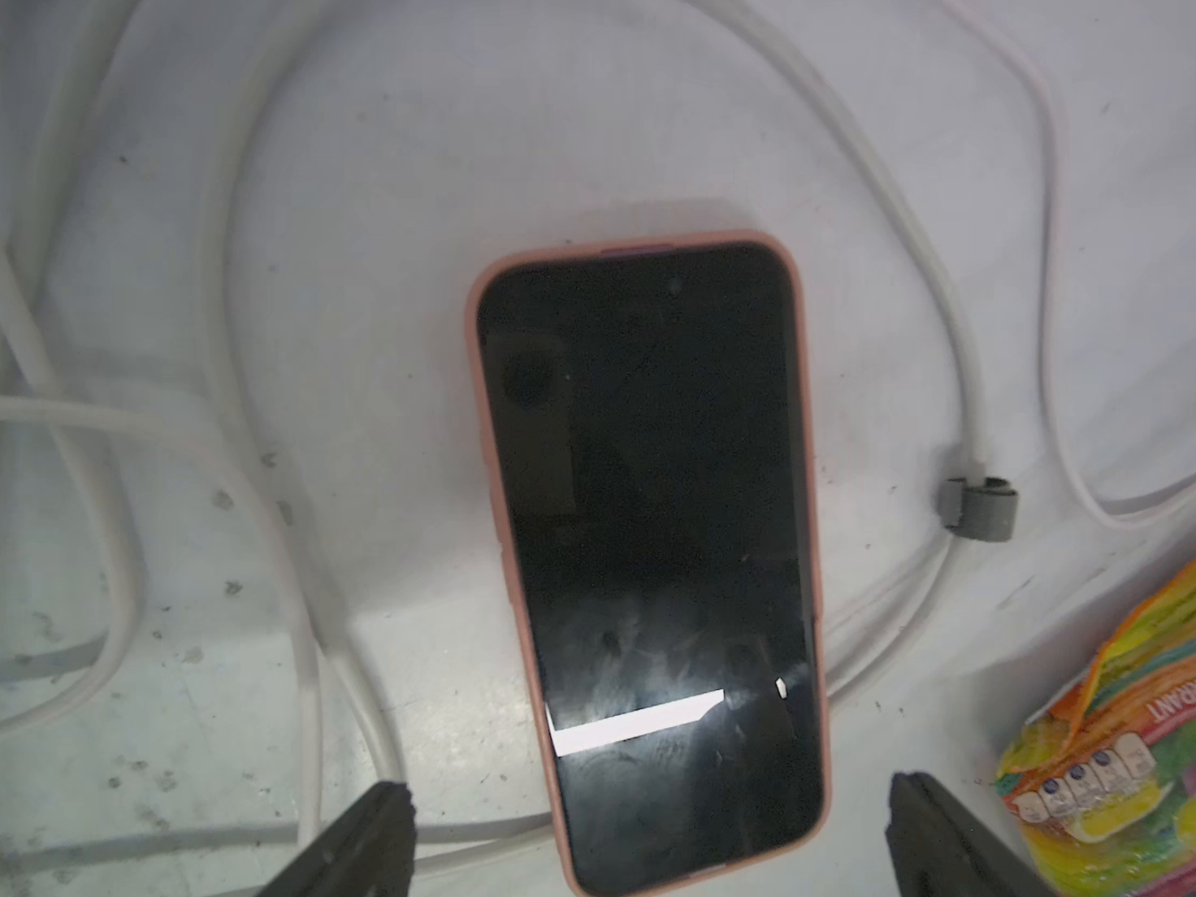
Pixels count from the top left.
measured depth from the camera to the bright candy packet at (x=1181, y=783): 16.2 cm
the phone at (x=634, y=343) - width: 7.4 cm
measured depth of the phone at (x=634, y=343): 11.7 cm
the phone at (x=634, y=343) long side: 15.2 cm
